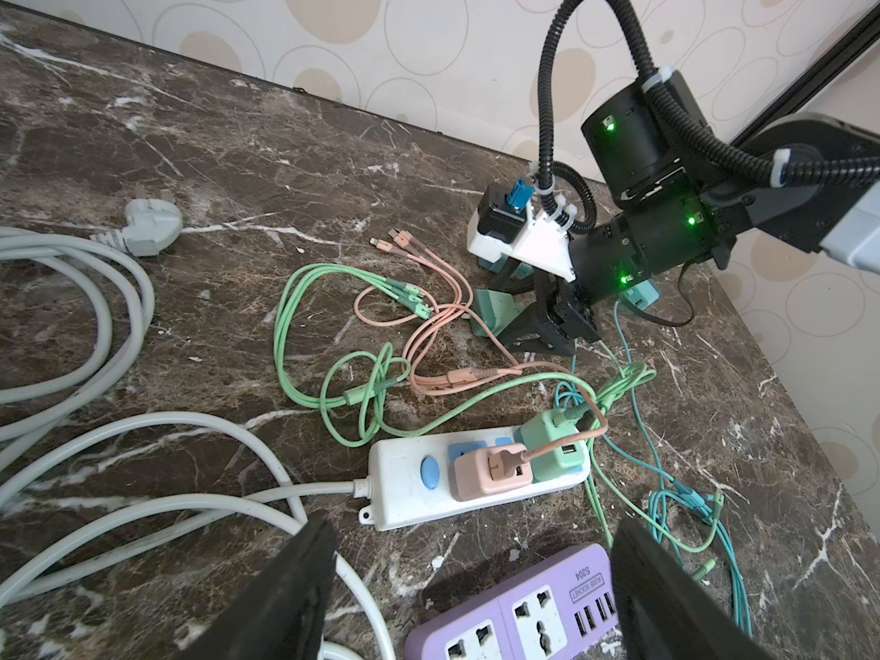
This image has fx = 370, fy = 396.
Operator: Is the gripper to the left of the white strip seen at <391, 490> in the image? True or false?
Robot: false
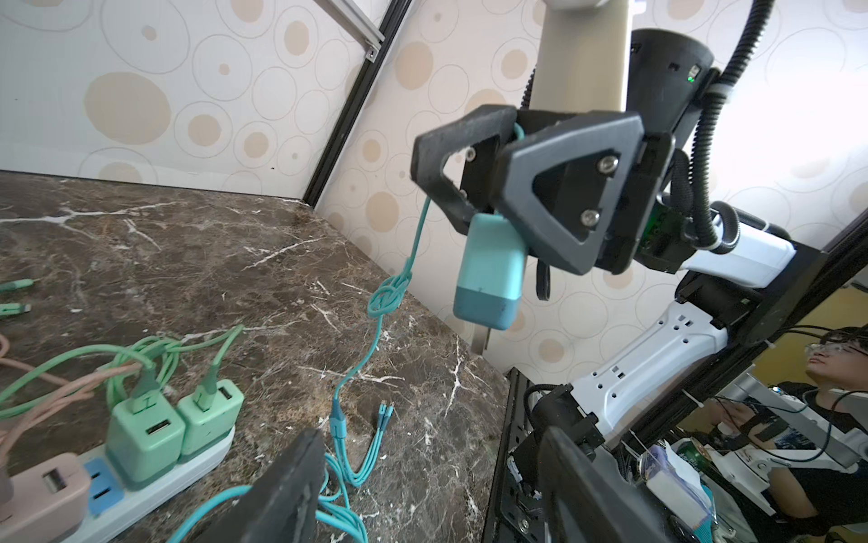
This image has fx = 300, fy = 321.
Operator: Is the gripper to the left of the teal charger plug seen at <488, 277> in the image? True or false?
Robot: true
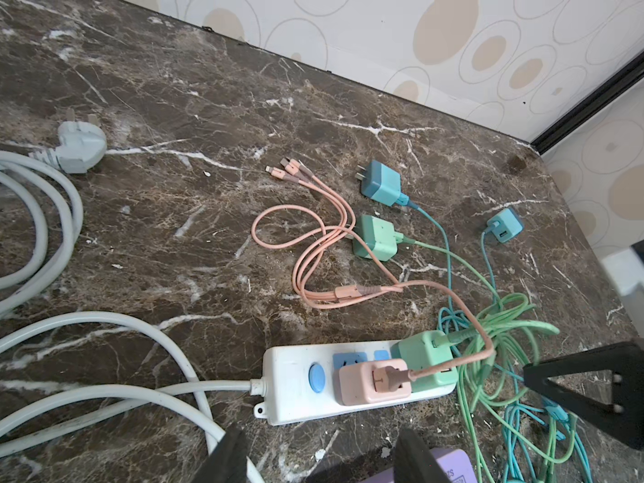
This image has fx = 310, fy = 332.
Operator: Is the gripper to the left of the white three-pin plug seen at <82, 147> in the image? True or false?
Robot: false
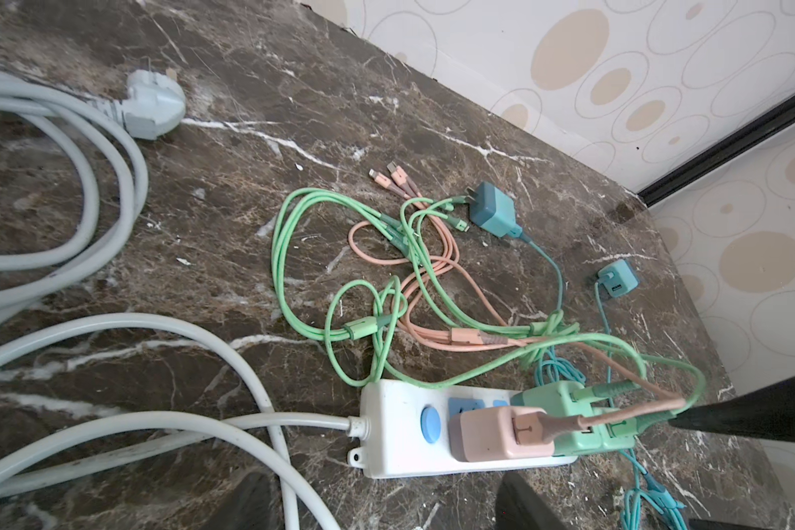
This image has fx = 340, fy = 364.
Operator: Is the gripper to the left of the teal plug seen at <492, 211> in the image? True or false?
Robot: true
